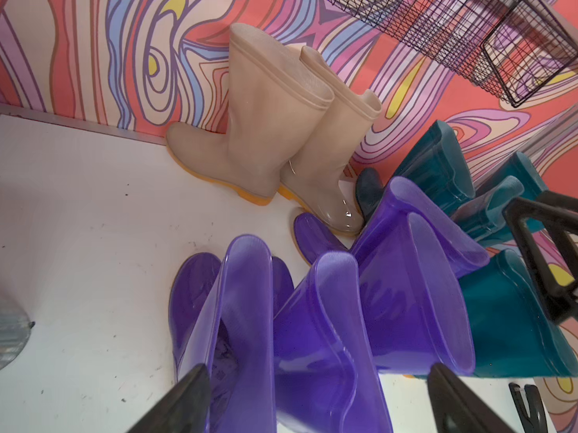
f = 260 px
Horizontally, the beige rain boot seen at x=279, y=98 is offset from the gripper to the left.
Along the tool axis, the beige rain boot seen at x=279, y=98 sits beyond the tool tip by 0.350 m.
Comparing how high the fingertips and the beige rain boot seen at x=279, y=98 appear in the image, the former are lower.
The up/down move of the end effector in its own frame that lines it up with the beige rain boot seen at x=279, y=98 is 0.077 m up.
